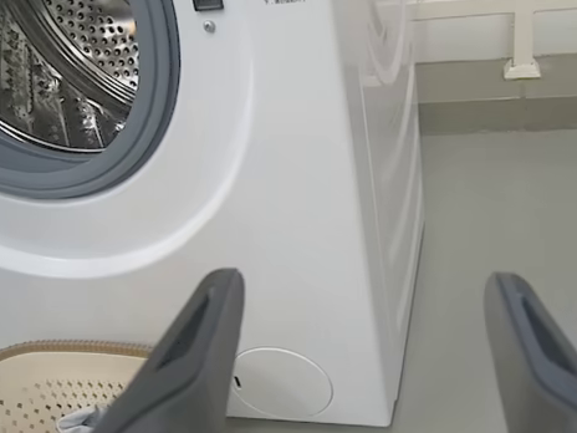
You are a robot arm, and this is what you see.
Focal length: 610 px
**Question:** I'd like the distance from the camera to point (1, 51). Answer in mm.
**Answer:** 716

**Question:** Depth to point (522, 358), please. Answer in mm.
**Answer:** 83

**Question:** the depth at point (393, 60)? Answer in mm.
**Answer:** 616

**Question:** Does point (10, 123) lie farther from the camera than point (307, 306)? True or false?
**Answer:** True.

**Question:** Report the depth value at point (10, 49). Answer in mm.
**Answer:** 726

